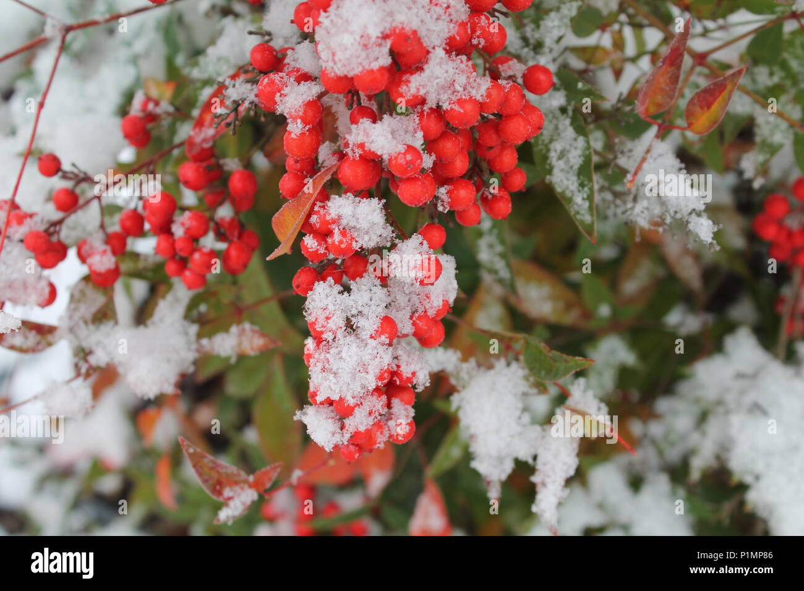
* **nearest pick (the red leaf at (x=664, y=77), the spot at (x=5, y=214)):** the red leaf at (x=664, y=77)
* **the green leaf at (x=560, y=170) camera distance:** 23.0 cm
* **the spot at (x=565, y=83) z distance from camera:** 23.7 cm
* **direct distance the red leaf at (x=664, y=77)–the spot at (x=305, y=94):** 9.7 cm
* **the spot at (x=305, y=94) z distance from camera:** 19.1 cm
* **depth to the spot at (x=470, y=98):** 18.6 cm
